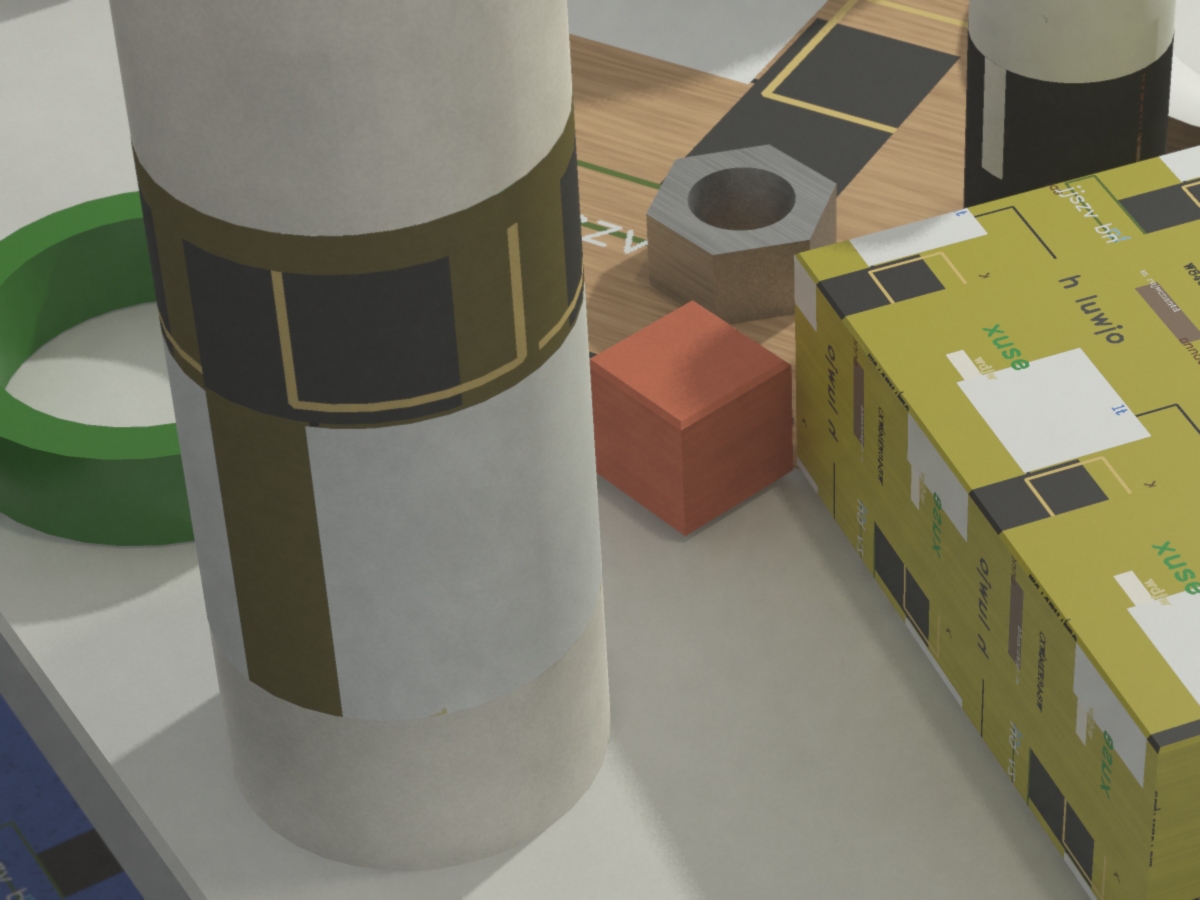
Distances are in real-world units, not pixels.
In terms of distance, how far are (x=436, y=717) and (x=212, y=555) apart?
0.166 feet

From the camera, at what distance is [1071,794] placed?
2.110ft

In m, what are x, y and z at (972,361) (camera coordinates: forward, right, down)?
(0.682, 0.073, -0.017)

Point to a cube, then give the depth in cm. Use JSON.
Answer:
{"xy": [691, 417], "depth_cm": 71.5}

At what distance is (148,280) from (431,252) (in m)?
0.240

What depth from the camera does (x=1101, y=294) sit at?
2.286 feet

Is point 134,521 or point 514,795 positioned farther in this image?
point 134,521

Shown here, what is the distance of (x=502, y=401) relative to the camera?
0.601 metres

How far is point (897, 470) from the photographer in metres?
0.688

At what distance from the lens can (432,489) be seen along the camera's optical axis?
1.984 ft

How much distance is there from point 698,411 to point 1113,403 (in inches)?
3.58

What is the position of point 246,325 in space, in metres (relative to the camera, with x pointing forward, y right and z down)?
(0.585, -0.059, -0.021)

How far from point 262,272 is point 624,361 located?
166 mm

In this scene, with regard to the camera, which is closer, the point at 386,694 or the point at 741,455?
the point at 386,694

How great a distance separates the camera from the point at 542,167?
0.583 metres

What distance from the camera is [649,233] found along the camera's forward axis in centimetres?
79.1

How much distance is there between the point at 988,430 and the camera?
2.184 feet

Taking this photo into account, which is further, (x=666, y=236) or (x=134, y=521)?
(x=666, y=236)
